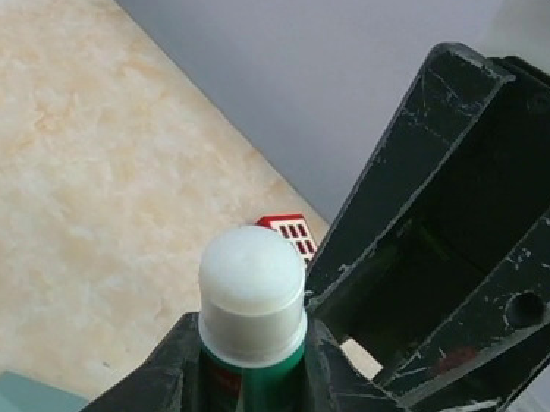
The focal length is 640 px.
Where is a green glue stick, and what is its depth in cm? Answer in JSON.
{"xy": [251, 274], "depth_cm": 10.8}
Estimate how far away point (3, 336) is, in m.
0.515
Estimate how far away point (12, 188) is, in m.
0.591
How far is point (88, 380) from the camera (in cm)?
53.5
